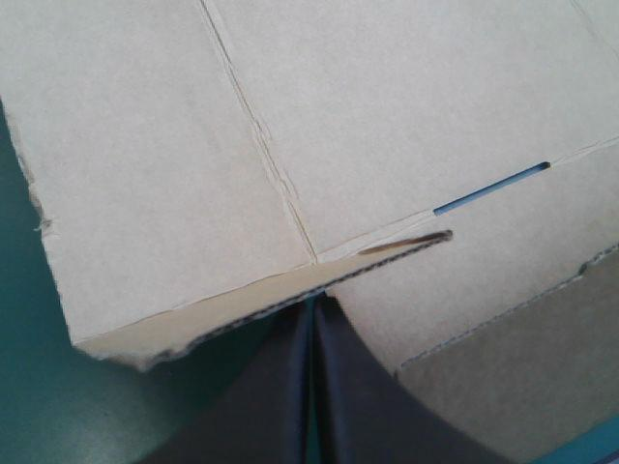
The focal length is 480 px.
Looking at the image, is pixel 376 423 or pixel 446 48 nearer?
pixel 376 423

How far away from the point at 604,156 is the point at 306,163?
14.1cm

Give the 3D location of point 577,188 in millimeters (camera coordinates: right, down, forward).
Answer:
(127, -9, 225)

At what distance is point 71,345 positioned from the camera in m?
0.210

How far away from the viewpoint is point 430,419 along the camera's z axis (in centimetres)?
6.8

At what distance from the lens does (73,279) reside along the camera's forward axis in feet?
0.676

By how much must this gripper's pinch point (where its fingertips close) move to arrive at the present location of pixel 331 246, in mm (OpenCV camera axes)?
(10, -14, 99)

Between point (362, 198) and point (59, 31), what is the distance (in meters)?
0.169

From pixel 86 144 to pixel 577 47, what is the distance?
244 mm

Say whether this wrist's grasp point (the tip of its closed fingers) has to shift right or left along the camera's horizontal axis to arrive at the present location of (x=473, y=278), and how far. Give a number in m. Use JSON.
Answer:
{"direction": "right", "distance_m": 0.073}

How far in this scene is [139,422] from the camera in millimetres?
201

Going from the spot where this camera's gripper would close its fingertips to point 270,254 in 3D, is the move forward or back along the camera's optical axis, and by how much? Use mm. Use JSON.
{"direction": "forward", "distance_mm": 95}

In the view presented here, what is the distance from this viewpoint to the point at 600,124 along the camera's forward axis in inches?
9.16

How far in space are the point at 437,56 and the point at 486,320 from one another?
0.130 m

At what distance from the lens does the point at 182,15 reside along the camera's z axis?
246mm

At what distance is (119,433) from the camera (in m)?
0.200

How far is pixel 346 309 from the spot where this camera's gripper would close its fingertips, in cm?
9.4

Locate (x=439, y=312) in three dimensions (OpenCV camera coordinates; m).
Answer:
(0.059, 0.046, 0.211)

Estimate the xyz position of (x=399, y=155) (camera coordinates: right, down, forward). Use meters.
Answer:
(0.045, -0.026, 0.230)

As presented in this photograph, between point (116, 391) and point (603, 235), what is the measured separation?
0.225 meters

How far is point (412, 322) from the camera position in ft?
0.690

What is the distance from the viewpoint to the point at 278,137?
0.233 metres

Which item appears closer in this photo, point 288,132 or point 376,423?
point 376,423

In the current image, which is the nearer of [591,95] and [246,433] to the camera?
[246,433]

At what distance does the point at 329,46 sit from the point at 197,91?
0.070 metres
